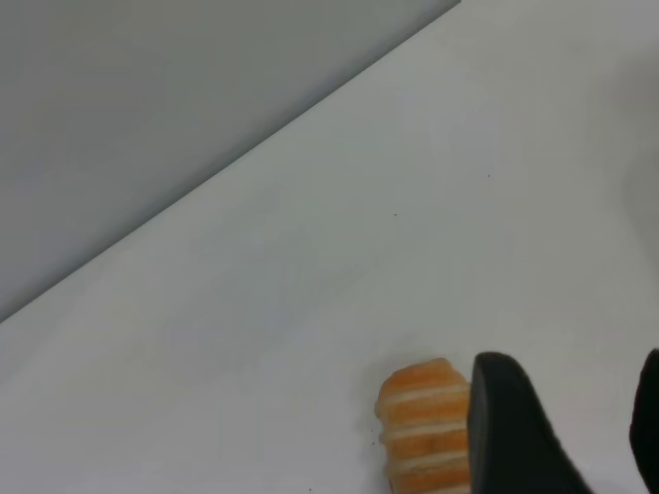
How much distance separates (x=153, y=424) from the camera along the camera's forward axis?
460 millimetres

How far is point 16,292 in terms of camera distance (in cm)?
53.1

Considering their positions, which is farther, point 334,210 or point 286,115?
point 286,115

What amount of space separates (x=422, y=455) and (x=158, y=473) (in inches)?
7.68

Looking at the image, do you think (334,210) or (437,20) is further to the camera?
(437,20)

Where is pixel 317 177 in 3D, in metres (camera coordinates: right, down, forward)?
(-0.015, -0.062, 0.510)

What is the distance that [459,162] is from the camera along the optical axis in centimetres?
48.3

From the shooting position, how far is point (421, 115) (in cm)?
50.8

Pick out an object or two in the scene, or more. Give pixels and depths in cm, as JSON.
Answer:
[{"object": "bread", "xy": [422, 422], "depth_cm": 37.4}]

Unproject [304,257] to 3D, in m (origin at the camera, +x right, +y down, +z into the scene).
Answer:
(-0.025, 0.003, 0.484)

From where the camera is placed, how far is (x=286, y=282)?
47.9 cm

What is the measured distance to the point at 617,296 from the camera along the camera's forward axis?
1.374ft

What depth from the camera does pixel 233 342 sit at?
0.470 metres

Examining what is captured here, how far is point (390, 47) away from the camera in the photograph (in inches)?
21.92

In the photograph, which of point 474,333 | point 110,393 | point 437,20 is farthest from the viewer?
point 437,20

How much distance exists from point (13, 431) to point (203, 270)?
0.186 metres

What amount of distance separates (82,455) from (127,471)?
0.128 ft

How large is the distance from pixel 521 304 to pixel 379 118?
0.192 m
